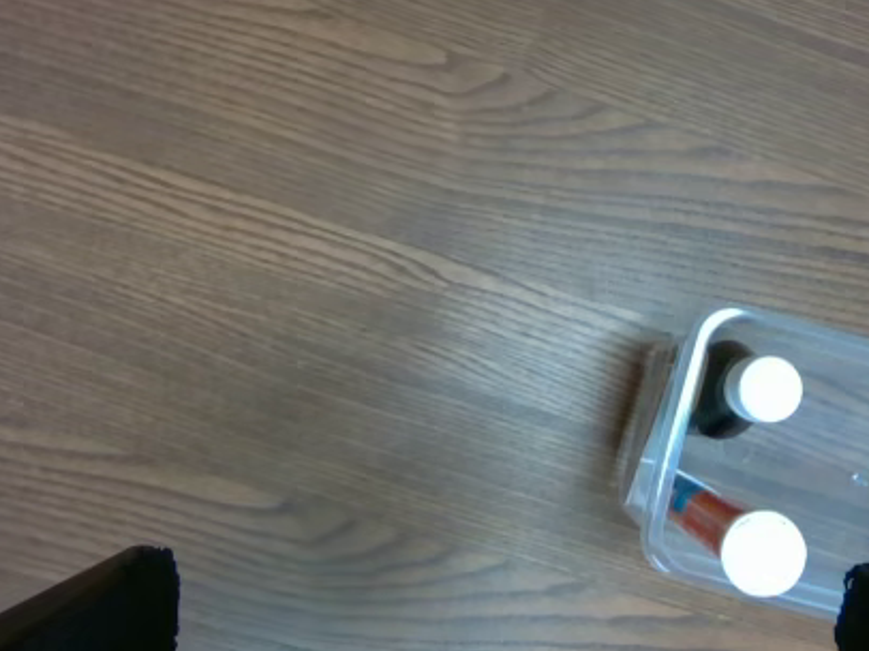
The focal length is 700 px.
**Question:** tool tip to the container near (829, 467), distance please
a. 1172 millimeters
b. 393 millimeters
c. 679 millimeters
**Answer:** b

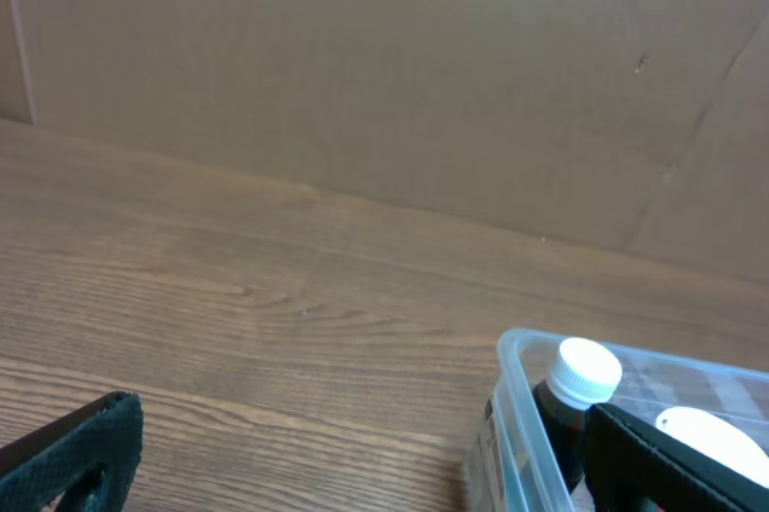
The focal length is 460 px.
**Question:** tool tip to the container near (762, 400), distance please
a. 300 millimeters
b. 53 millimeters
c. 95 millimeters
d. 169 millimeters
**Answer:** a

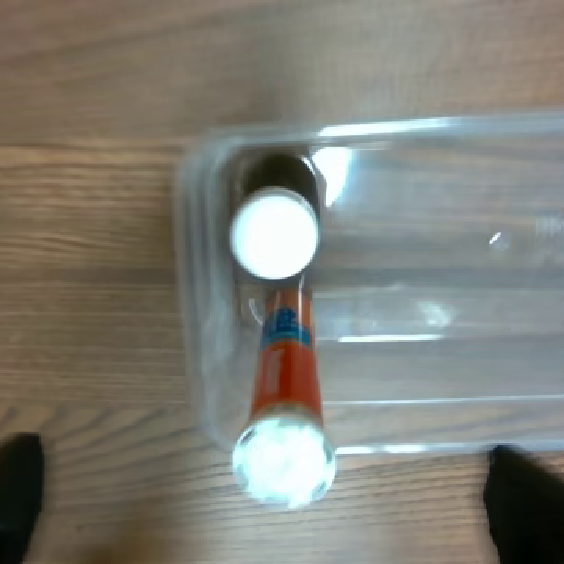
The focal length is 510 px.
**Question:** tool tip to the container near (533, 273), distance please
a. 452 millimeters
b. 247 millimeters
**Answer:** b

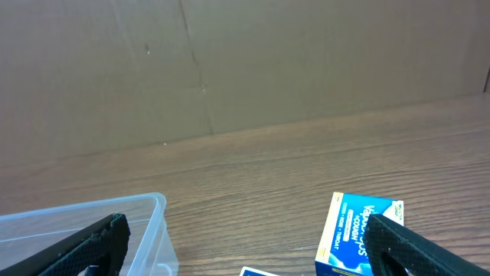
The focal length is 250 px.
**Question:** tool tip to the container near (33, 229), distance please
a. 333 millimeters
b. 661 millimeters
c. 167 millimeters
**Answer:** a

